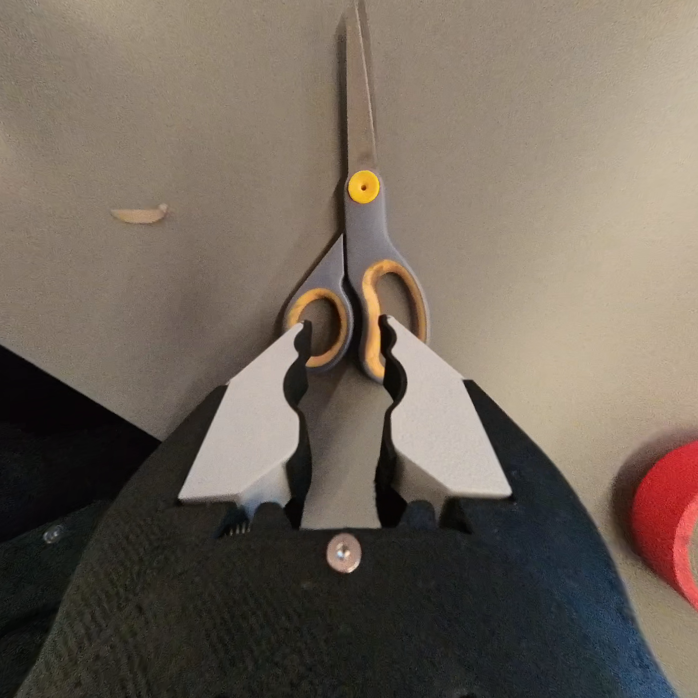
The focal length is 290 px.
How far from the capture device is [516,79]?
154 millimetres

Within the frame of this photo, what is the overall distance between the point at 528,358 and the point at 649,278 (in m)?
0.073

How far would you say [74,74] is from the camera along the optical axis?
6.93 inches

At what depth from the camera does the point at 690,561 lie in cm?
16.0

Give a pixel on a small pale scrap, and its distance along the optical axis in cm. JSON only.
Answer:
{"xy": [139, 215], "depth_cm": 17.9}

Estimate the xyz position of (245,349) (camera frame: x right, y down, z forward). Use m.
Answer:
(-0.064, 0.001, 0.181)

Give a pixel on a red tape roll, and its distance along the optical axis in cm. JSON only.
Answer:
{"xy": [666, 529], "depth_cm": 14.3}

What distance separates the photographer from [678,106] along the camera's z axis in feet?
0.483

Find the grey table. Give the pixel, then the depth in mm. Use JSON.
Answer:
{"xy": [548, 189], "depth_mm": 157}

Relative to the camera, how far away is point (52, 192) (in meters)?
0.184

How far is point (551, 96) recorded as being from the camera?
0.501 feet

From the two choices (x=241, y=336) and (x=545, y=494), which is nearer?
(x=545, y=494)

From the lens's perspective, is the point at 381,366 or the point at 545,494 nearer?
the point at 545,494

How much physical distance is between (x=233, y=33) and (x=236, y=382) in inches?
8.04

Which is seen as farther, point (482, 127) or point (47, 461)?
point (47, 461)

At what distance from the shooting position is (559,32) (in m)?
0.150

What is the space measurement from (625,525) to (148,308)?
31.1 centimetres

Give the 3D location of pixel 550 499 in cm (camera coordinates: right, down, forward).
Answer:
(4.3, 3.2, 6.2)

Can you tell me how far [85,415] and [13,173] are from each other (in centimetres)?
19.2

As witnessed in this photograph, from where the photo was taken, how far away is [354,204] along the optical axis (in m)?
0.156
